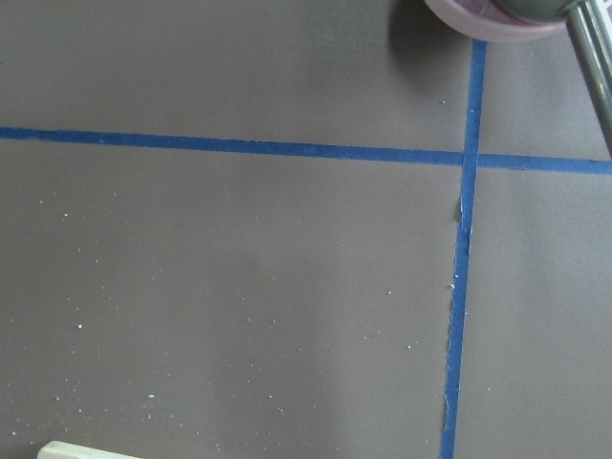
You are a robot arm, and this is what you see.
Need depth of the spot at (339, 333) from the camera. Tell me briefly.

Close to 34.0 centimeters.

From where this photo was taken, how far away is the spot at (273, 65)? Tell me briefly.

Approximately 34.3 centimeters.

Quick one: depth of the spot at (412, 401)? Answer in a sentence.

The spot at (412, 401) sits about 33.5 centimeters away.

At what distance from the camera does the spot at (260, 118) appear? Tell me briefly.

34.4 centimeters.

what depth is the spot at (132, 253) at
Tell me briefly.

Roughly 35.4 centimeters.

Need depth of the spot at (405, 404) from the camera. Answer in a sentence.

That's 33.5 centimeters.

